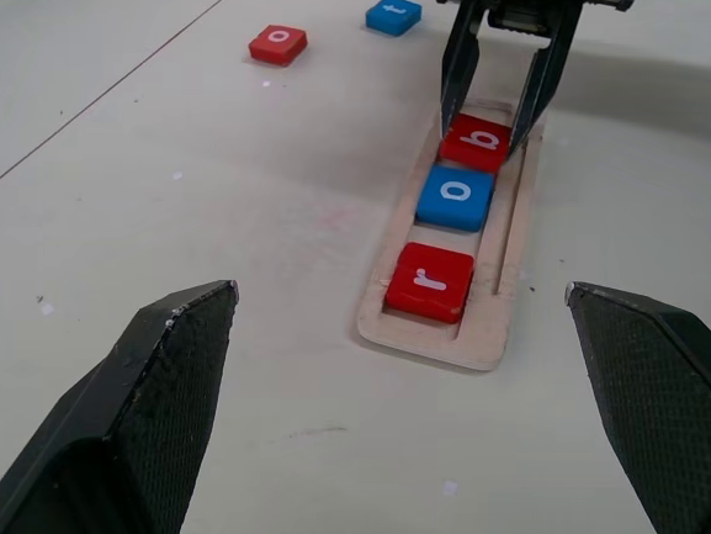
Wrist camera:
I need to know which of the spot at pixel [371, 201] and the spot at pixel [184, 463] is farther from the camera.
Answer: The spot at pixel [371, 201].
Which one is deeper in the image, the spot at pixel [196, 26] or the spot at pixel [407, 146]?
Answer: The spot at pixel [196, 26].
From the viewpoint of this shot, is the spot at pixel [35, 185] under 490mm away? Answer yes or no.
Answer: Yes.
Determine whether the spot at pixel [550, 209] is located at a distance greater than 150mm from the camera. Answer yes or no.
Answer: Yes.
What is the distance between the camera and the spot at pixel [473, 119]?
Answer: Around 247mm.
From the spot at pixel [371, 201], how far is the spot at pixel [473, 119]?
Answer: Around 71mm.
